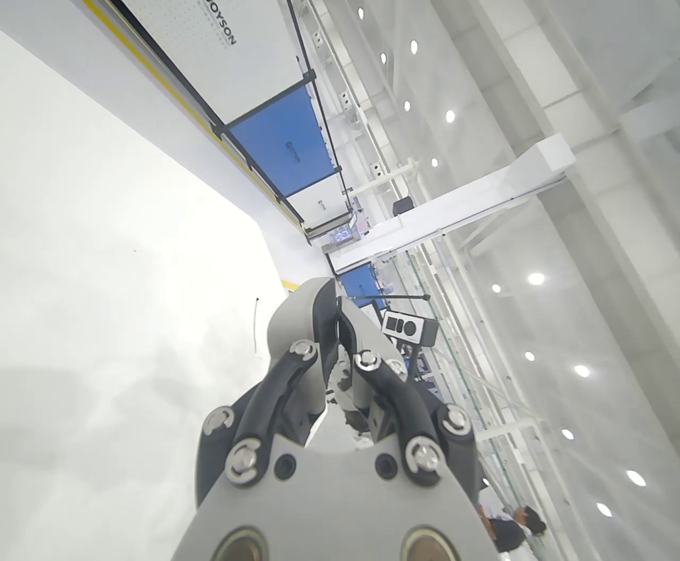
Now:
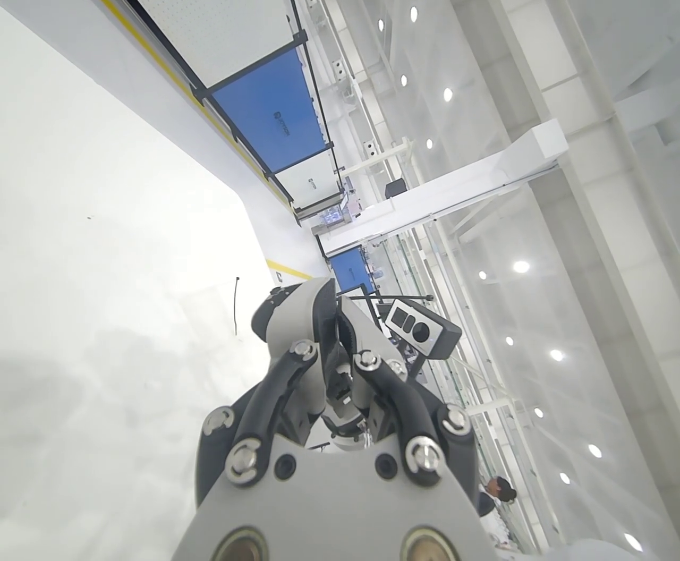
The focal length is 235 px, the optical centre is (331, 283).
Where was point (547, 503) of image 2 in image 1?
[587, 539]
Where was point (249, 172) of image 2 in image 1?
[263, 197]
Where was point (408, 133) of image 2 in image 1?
[413, 154]
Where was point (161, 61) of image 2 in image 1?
[185, 104]
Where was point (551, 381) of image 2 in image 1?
[579, 400]
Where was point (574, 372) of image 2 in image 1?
[603, 389]
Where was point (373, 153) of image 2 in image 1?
[379, 174]
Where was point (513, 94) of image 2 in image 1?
[515, 113]
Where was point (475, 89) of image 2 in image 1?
[477, 109]
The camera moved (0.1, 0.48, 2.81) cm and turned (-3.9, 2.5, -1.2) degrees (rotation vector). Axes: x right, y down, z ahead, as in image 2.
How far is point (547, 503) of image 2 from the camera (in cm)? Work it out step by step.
Match in image 1: (587, 539)
Lens distortion: small
With the camera's turn undone = (587, 539) rotated by (3.9, -2.5, 1.2) degrees = (545, 501)
Parallax in x = 545 - 547 = -2 px, too small to triangulate
Depth by eye ~ 386.2 cm
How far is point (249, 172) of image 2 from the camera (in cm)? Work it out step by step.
Match in image 1: (263, 197)
Lens distortion: small
With the camera's turn undone = (263, 197) rotated by (3.9, -2.5, 1.2) degrees = (252, 175)
Parallax in x = 252 - 249 = 3 px, too small to triangulate
Depth by eye ~ 194.1 cm
